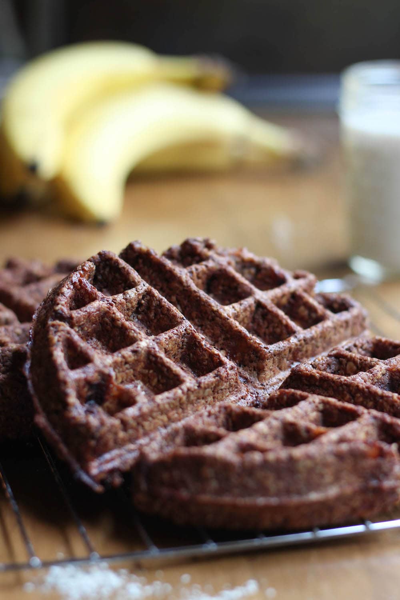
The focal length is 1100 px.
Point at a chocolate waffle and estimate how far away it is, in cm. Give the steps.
Position in the image: (167, 346)
Edge pixels: (33, 394), (347, 298)
Apparent span = √((347 − 33)² + (394 − 298)²) = 328 px
True span ≈ 14.0 cm
Distance from the camera = focal length × true span / apparent span = 1100 × 14.0 / 328 = 47.0 cm
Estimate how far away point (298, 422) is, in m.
0.438
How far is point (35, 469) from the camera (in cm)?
46.5
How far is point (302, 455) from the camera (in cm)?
41.9
